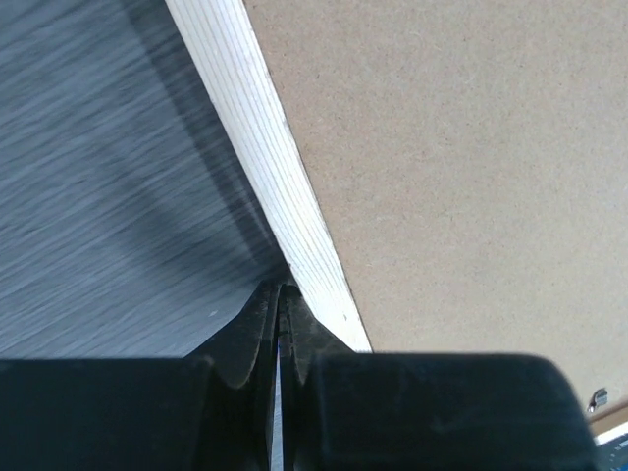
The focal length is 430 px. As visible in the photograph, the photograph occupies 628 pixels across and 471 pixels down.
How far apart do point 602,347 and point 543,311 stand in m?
0.061

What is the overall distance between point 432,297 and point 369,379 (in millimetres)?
143

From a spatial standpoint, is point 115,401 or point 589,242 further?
point 589,242

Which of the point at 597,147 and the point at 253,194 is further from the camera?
the point at 597,147

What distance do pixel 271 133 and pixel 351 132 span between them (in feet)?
0.080

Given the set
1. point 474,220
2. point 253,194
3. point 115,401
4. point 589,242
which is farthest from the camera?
point 589,242

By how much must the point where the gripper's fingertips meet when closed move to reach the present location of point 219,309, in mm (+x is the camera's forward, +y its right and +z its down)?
(1, -21, 8)

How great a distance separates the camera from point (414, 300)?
0.547 ft

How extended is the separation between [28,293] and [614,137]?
0.206 meters

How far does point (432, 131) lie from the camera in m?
0.134

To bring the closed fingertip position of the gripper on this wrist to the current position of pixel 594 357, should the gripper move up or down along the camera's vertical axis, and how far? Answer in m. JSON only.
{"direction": "down", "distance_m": 0.046}

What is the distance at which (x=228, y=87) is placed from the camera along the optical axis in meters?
0.108

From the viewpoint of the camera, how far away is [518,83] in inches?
5.35

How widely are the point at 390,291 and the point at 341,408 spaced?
13.2 centimetres

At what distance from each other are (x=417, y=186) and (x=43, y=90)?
111 mm

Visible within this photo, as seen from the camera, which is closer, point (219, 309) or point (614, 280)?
point (219, 309)

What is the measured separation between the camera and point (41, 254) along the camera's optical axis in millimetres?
119

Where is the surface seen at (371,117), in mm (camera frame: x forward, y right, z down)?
(125, 16, -34)

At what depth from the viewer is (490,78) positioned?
0.131 metres

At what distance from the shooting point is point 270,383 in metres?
0.091

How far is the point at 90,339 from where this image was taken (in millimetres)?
140

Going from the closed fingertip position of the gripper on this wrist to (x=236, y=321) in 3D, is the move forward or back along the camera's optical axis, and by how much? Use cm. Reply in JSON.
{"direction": "back", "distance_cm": 4.7}

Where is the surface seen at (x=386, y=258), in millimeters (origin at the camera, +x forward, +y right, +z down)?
(153, 25, 8)

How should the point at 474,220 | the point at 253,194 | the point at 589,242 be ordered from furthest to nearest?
the point at 589,242 → the point at 474,220 → the point at 253,194

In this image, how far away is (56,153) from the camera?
0.348 feet

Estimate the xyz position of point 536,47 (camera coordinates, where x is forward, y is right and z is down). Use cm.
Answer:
(13.1, 6.6, -5.6)

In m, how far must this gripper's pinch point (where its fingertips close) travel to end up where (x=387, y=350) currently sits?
0.058
